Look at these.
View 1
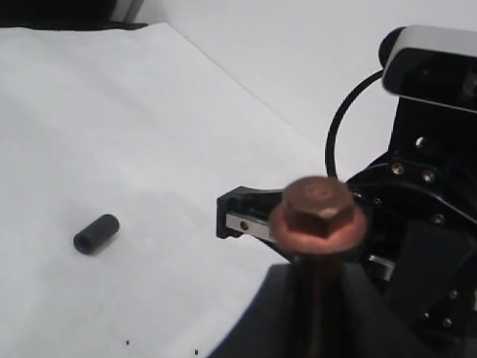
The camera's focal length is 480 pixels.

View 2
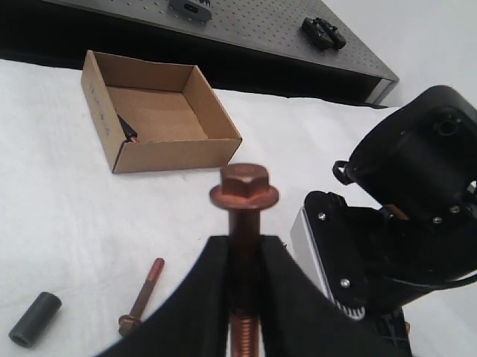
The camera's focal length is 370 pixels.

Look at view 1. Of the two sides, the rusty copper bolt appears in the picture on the right.
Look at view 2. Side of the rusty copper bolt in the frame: left.
